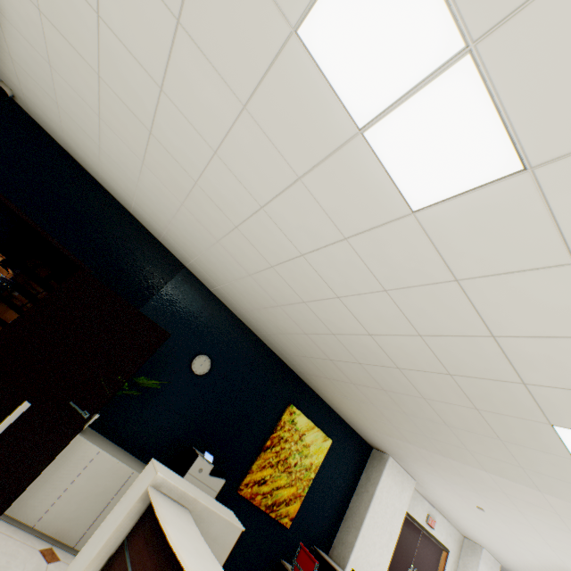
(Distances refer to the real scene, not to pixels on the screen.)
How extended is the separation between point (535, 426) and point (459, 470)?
2.22 metres

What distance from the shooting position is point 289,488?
457 centimetres

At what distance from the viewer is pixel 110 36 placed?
5.98ft

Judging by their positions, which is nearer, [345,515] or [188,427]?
[188,427]

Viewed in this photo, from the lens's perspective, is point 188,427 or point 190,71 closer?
point 190,71

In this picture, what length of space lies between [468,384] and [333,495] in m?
4.04

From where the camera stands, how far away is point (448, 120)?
1.14 m

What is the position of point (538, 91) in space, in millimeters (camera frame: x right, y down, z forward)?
(836, -641, 943)

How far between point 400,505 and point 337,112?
21.7ft

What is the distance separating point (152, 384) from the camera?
11.8 ft

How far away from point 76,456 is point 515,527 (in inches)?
238

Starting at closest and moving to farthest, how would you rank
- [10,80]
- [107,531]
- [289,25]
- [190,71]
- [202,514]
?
[289,25] → [190,71] → [107,531] → [202,514] → [10,80]

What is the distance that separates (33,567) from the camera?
7.70 ft

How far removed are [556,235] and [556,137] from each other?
427 mm

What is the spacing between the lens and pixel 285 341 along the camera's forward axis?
4078 mm

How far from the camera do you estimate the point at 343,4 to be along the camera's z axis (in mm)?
1062

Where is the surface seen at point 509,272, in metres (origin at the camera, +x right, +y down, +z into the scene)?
(1.14, -0.07, 1.45)

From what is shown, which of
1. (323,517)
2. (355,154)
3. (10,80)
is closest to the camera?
(355,154)

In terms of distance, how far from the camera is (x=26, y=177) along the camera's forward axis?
3354 mm

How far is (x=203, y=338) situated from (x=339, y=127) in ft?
11.6

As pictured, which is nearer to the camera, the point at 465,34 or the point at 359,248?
the point at 465,34

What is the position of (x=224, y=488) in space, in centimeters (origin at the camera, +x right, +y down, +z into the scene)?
(-87, 290, 408)

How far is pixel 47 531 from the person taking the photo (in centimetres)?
269
